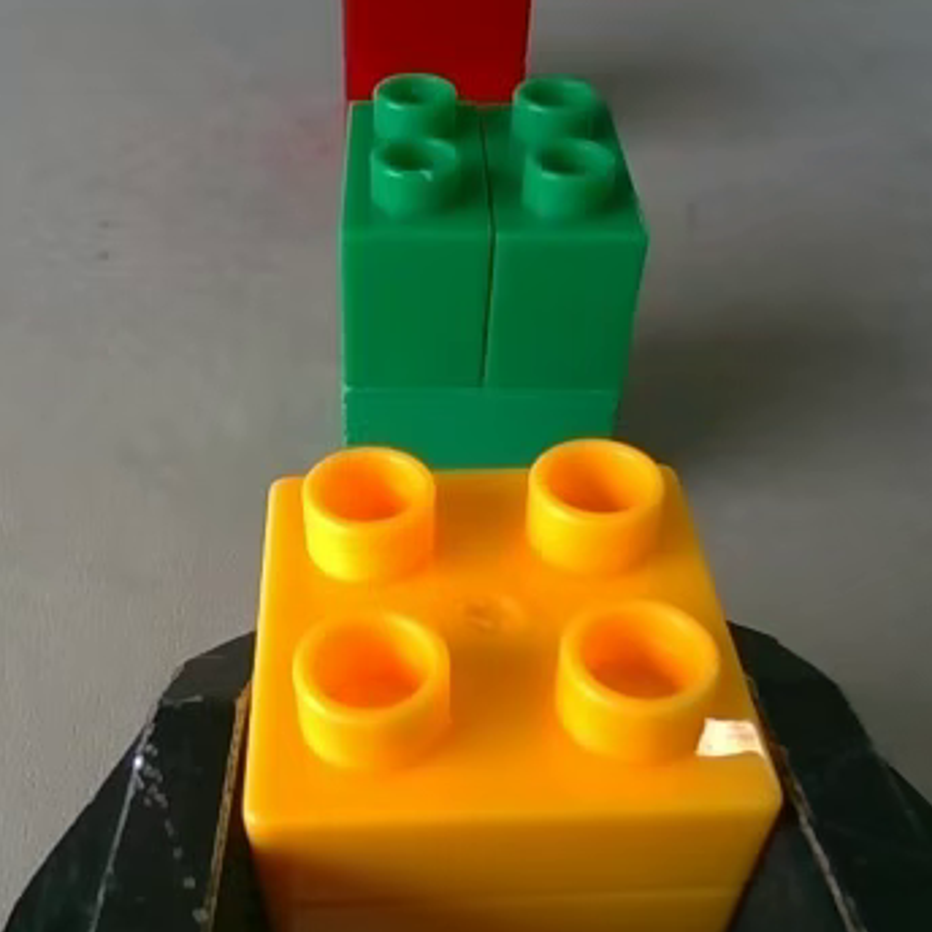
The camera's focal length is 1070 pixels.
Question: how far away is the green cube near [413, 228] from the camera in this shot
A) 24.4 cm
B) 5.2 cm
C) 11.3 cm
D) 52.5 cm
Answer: C

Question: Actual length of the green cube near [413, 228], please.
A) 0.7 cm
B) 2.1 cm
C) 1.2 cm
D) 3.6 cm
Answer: D

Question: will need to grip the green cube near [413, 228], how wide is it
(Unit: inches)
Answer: 0.6 in

